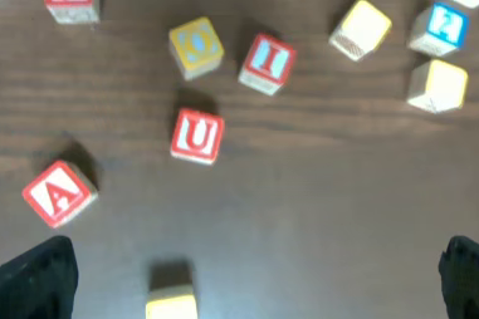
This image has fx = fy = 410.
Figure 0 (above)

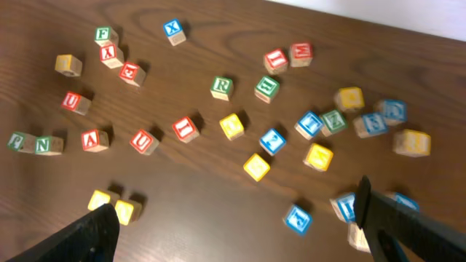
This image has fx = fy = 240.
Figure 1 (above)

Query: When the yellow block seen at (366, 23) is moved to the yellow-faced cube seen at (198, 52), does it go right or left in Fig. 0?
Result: left
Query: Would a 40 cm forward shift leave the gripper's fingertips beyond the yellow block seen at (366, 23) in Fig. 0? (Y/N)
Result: Y
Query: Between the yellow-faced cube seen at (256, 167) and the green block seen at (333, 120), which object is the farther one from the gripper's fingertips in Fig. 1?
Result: the green block
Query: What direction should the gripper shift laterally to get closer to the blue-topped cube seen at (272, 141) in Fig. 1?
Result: right
